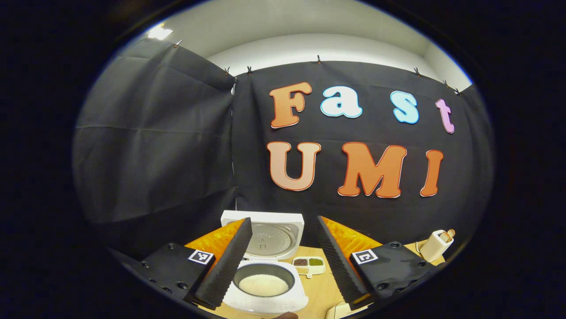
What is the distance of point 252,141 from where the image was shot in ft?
3.19

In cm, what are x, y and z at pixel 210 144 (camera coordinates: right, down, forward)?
(-46.2, -12.6, 81.6)

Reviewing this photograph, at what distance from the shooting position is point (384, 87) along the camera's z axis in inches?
22.61

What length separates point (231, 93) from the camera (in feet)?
3.46

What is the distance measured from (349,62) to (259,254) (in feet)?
4.29

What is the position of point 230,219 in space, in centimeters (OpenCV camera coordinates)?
(-14.3, 17.9, 33.7)

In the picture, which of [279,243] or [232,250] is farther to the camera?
[279,243]

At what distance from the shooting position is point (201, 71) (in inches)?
26.41

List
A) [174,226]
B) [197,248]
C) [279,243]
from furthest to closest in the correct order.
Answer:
[174,226] → [279,243] → [197,248]

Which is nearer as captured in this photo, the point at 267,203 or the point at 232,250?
the point at 232,250

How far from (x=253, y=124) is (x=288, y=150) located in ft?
1.20

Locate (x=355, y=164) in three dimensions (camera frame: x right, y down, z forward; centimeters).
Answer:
(36.7, 1.5, 64.8)

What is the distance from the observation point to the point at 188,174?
0.64 metres

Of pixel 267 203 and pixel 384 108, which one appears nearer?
pixel 384 108

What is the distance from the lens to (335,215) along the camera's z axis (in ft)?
2.27

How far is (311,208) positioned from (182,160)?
768 millimetres

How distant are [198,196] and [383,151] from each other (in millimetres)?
1052

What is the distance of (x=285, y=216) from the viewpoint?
1.207ft

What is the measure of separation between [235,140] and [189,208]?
0.64 meters

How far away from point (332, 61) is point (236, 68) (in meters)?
1.01

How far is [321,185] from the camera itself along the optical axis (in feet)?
2.41

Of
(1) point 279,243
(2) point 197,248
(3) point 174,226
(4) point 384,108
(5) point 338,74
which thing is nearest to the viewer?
(2) point 197,248

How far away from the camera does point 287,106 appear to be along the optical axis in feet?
2.79
